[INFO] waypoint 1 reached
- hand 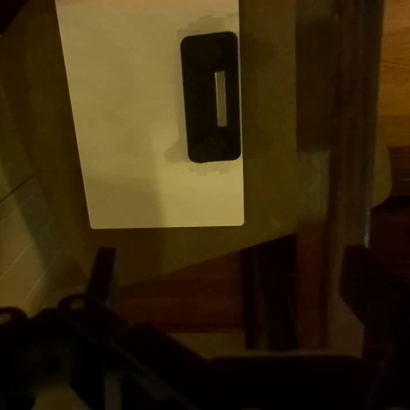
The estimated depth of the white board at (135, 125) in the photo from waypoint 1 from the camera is 489 millimetres.
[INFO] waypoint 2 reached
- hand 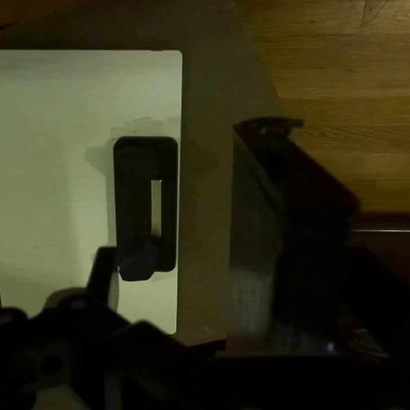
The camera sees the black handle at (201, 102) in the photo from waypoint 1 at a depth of 454 millimetres.
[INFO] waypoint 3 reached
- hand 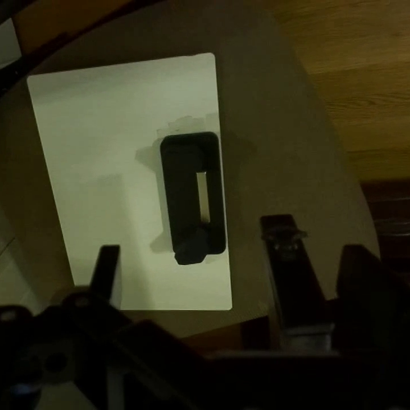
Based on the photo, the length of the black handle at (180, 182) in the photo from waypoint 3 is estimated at 134 millimetres.
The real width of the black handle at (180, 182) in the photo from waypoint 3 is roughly 60 millimetres.
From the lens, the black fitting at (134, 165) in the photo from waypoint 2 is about 381 millimetres away.
